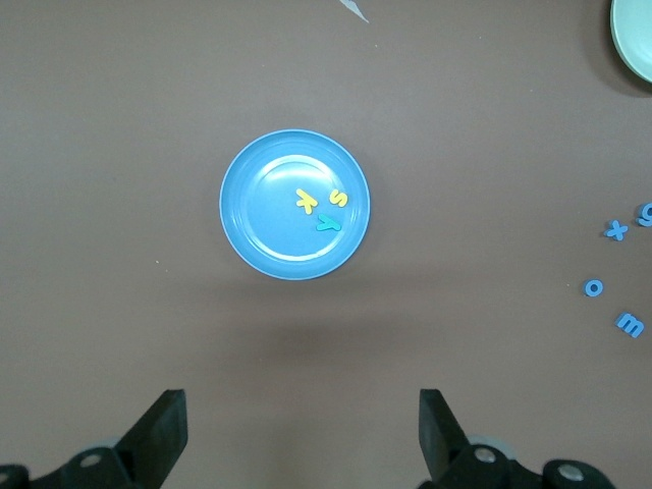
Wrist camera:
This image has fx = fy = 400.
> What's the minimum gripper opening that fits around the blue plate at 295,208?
195 millimetres
